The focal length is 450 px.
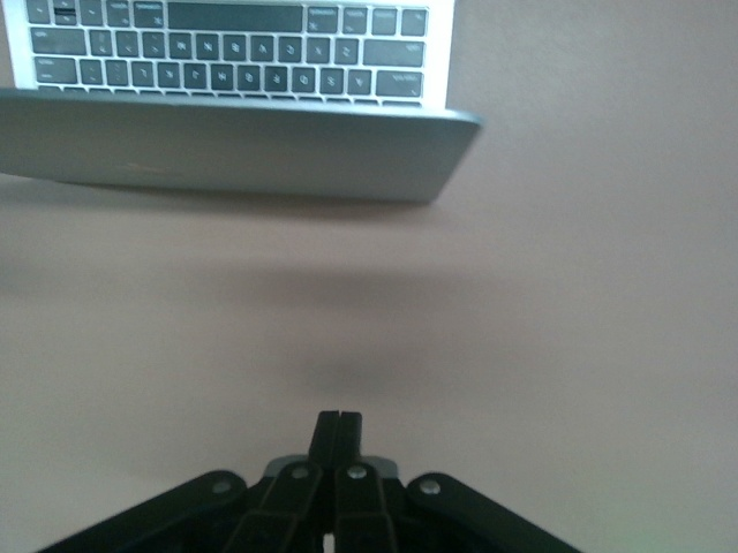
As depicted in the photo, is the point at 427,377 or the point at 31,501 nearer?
the point at 427,377

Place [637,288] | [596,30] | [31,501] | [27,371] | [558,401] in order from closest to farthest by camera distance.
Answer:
[596,30]
[637,288]
[558,401]
[27,371]
[31,501]

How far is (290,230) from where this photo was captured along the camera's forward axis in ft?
1.081

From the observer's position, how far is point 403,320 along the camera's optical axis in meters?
0.340

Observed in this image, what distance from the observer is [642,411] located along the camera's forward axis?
0.342m

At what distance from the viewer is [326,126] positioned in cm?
14.9

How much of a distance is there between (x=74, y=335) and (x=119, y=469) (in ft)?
0.412

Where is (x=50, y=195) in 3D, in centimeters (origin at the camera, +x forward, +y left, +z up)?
(33.7, 24.6, 6.3)

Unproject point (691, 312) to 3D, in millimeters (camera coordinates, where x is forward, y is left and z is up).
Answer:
(321, -232, -25)

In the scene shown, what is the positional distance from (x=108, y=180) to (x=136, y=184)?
0.018 m

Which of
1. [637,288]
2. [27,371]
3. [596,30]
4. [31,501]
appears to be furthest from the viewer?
[31,501]

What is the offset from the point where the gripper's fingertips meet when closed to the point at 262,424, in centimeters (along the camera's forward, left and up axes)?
(20.6, 8.0, -6.2)

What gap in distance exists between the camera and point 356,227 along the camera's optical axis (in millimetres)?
325

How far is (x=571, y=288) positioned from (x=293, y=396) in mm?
230

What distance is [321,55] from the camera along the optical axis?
290mm

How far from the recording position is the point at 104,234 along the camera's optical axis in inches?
13.40

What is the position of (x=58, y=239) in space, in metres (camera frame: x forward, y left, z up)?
(0.345, 0.245, 0.031)

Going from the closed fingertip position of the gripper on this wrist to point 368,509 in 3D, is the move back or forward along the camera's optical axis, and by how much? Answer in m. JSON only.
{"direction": "back", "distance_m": 0.067}

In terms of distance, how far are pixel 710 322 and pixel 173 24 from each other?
0.429 meters

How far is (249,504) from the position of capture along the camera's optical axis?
110 millimetres

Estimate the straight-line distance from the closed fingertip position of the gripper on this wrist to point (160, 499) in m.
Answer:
0.072

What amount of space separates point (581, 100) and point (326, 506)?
0.290 m

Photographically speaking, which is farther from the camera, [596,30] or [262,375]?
[262,375]

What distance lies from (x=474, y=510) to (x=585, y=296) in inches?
10.35

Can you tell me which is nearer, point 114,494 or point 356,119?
point 356,119

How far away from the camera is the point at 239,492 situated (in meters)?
0.108

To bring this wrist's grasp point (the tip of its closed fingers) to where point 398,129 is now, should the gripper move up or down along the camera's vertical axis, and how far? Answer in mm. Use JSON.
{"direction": "up", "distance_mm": 108}
